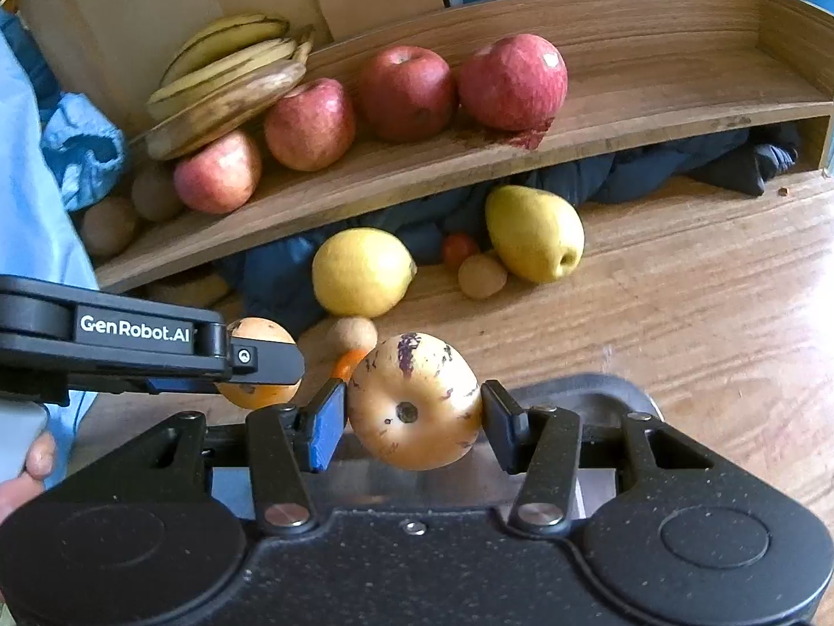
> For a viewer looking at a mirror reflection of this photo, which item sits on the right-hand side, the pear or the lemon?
The lemon.
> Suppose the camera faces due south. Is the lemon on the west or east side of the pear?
East.
